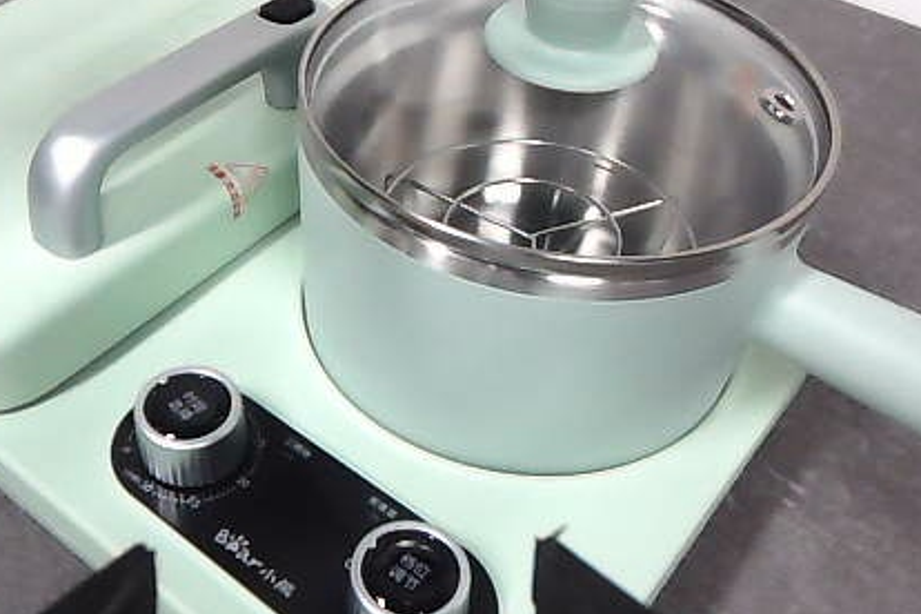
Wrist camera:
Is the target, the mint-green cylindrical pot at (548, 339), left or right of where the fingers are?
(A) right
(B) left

(A)

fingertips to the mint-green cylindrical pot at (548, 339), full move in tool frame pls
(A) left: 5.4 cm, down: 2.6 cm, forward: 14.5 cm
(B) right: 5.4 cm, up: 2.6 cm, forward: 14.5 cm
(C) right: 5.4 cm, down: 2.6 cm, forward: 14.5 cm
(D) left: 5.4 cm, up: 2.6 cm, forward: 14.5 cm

(C)

